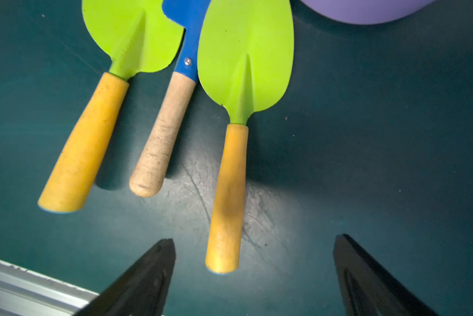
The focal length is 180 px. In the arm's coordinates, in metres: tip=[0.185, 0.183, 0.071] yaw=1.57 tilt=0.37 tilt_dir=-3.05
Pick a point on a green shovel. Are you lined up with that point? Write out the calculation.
Green shovel: pixel (241, 110)
Where the gripper would land: (254, 206)
Offset right in the picture ~ -0.011 m
Offset up in the picture ~ 0.077 m
Picture right, in the arm's axes = (cos(yaw), sin(yaw)) = (cos(1.57), sin(1.57)) = (0.001, 1.000)
Picture up, in the arm's axes = (-sin(yaw), cos(yaw)) = (-1.000, 0.001)
Move = offset right * picture right + offset up * picture up = -0.011 * (0.001, 1.000) + 0.077 * (-1.000, 0.001) = (-0.077, -0.011) m
Target = tip + move = (0.185, 0.183) + (-0.077, -0.011) = (0.108, 0.172) m
Distance to move = sqrt((-0.077)**2 + (-0.011)**2) = 0.078 m
Lined up (within 0.02 m)? 0.078 >= 0.02, so no
